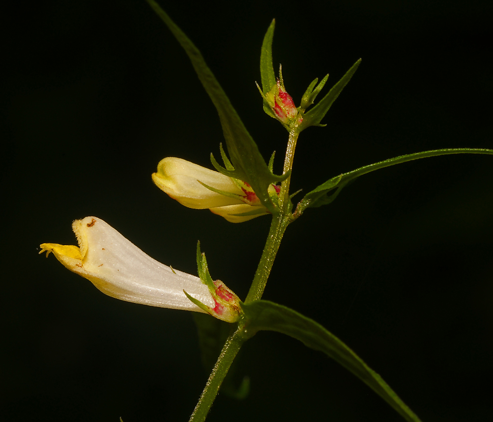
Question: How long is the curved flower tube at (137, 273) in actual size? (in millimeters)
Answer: 16

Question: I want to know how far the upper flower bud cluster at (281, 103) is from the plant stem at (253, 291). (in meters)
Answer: 0.014

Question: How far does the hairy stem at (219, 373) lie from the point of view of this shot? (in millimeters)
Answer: 54

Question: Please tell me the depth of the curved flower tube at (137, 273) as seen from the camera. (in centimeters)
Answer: 5.9

